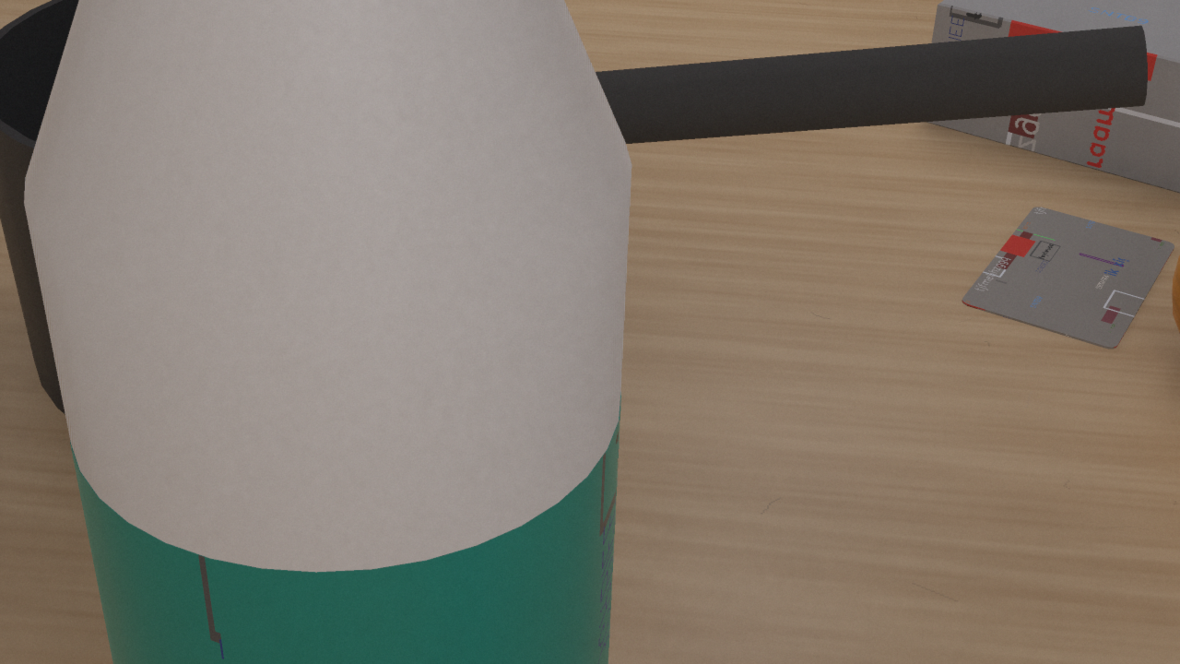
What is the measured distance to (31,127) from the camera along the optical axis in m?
0.482

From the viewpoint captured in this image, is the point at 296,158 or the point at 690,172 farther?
the point at 690,172

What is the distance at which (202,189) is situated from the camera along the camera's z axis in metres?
0.161

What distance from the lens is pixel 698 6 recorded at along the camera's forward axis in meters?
0.763

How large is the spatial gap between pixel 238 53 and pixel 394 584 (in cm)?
6.7

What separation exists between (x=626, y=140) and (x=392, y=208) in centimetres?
28.5

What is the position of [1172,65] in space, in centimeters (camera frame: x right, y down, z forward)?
(22.4, -10.2, 58.3)

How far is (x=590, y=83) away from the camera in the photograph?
186 mm

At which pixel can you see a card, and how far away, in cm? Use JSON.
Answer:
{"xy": [1070, 277], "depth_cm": 54.4}

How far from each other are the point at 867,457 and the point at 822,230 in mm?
140

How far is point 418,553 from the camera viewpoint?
0.183m

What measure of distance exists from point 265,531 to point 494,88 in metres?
0.059

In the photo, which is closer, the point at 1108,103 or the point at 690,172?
the point at 1108,103

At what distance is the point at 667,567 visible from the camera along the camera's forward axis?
408 millimetres

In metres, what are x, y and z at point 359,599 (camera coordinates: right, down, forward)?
(-0.028, 0.033, 0.185)

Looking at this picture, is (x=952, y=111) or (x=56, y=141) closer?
(x=56, y=141)

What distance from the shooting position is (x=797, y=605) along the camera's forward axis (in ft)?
1.304

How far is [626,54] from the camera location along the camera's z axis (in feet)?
2.322
